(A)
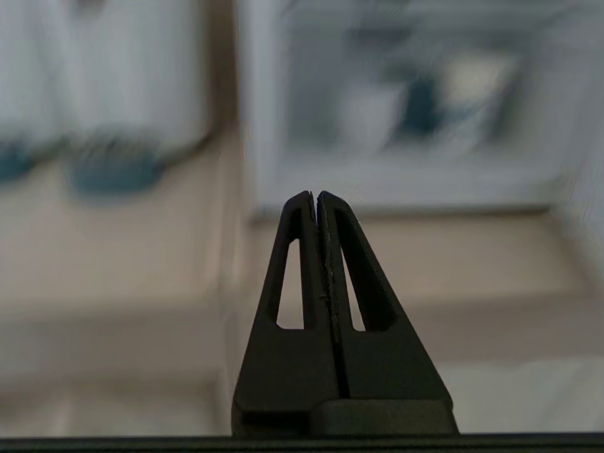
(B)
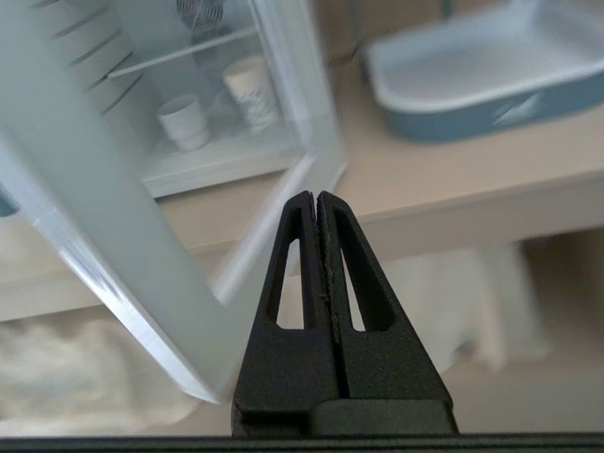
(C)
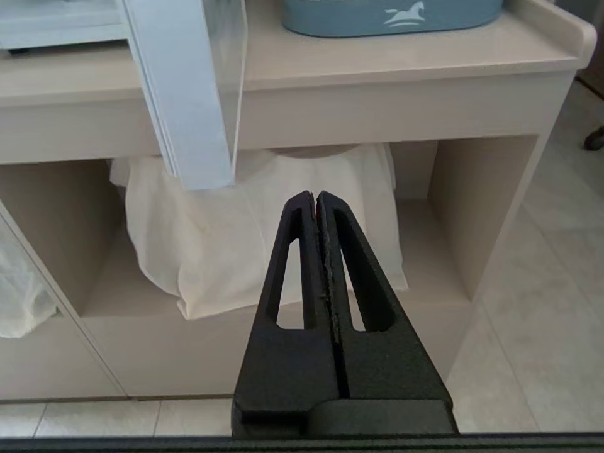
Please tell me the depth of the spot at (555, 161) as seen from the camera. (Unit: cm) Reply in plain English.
Close to 184.0 cm.

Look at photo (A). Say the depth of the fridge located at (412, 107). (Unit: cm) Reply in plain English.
It's about 54.1 cm away.

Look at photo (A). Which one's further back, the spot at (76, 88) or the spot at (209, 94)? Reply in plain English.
The spot at (209, 94), by depth.

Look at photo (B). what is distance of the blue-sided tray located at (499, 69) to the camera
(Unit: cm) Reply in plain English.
Roughly 72.3 cm.

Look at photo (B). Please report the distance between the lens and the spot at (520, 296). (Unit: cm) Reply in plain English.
I'd estimate 80.6 cm.

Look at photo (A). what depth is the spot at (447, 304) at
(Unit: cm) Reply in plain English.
It's 37.2 cm away.

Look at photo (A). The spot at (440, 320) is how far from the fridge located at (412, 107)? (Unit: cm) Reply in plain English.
About 29.2 cm apart.

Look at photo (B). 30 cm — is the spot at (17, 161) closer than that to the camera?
yes

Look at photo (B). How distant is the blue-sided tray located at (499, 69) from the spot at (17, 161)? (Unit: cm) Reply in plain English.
Just about 75.7 cm.

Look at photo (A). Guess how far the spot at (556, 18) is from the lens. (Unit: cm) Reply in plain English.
Estimated at 46.1 cm.

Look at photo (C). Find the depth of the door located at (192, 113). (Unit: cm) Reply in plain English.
It's roughly 26.5 cm from the lens.

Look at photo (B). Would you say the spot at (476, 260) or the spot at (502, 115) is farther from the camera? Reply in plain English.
The spot at (476, 260).

